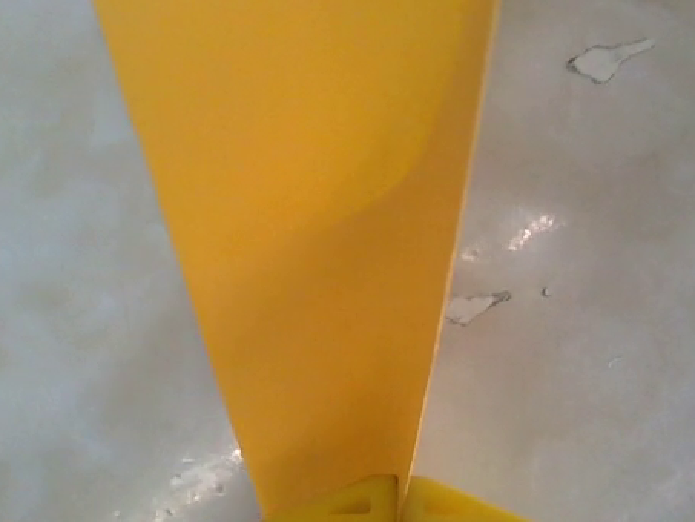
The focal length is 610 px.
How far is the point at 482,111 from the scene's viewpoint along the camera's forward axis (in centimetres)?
11.1

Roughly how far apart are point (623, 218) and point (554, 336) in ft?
0.083

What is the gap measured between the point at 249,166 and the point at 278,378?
3.9cm

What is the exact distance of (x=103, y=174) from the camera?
115 millimetres

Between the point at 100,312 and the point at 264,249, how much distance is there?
3.2 cm

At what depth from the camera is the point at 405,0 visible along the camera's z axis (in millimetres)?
113

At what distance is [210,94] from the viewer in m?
0.114

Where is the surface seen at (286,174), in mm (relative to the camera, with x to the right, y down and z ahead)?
(-11, -16, 112)

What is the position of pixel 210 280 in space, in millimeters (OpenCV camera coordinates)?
(-25, 4, 111)

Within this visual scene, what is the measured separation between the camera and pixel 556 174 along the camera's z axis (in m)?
0.109

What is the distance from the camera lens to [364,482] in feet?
0.283

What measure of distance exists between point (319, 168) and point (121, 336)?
47 mm

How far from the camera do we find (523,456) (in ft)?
0.341

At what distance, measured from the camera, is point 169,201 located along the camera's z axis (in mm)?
113

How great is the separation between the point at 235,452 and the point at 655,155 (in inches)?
3.68

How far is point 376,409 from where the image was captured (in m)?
0.106

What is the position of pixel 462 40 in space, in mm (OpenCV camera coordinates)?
(21, -41, 112)

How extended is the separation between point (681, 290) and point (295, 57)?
8.3 centimetres
